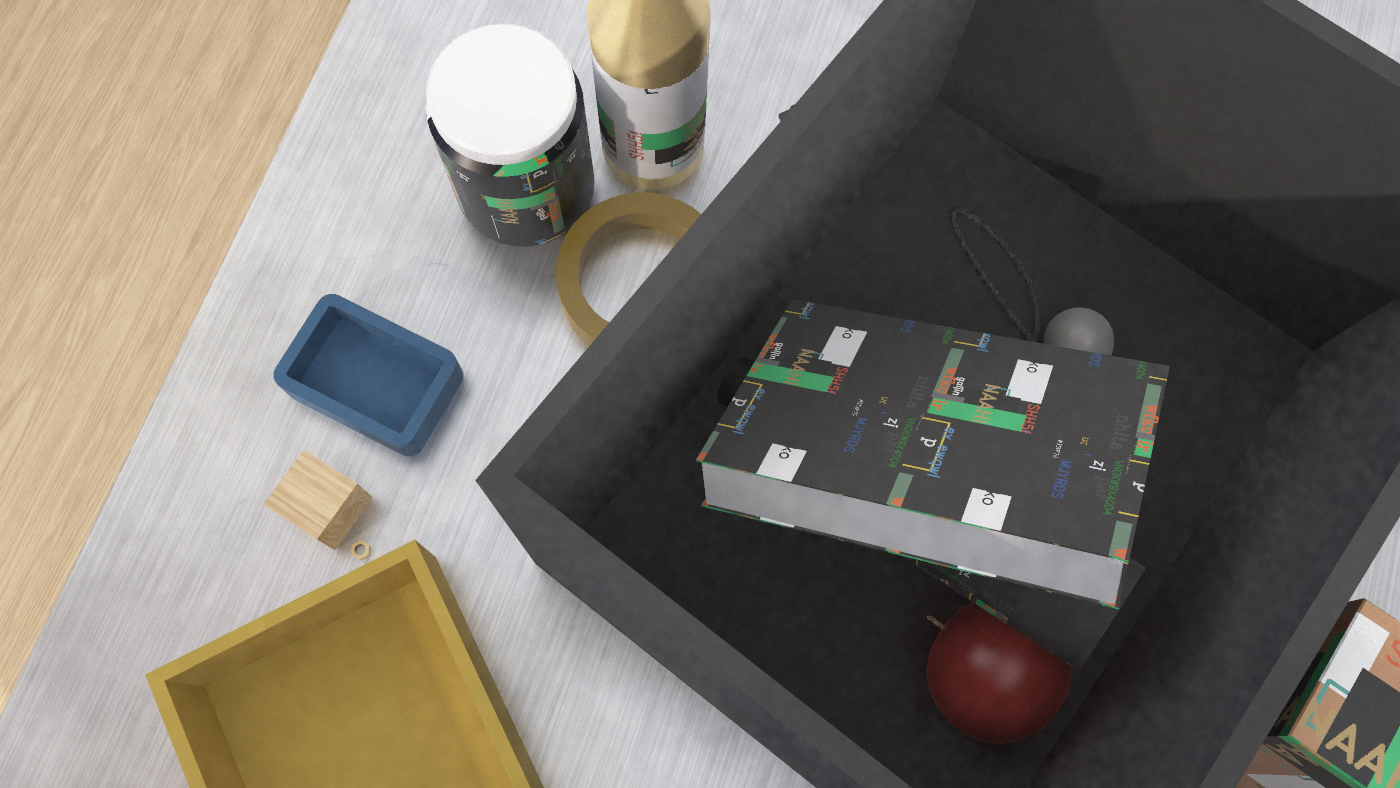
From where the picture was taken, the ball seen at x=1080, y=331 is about 69.1 centimeters away.
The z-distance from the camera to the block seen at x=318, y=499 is 65.9 centimeters.
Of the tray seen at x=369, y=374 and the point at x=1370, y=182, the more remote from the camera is the tray seen at x=369, y=374.
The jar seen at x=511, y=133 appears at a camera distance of 63.4 centimeters.
